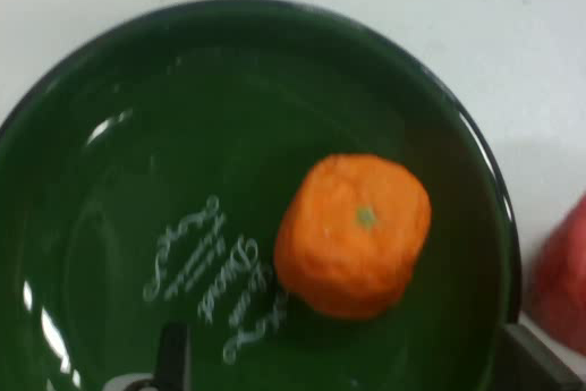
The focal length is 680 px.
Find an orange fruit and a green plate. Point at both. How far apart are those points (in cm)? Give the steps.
Orange fruit: at (355, 236), depth: about 24.6 cm
Green plate: at (87, 175), depth: about 31.1 cm
Gap in the image plane: about 11.2 cm
Depth gap = 31.1 - 24.6 = 6.5 cm
Total distance = sqrt(gap in the image plane^2 + depth gap^2) = sqrt(11.2^2 + 6.5^2) = 12.9 cm
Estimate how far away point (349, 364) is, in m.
0.282
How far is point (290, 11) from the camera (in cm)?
29.2
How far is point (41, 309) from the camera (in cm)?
29.8
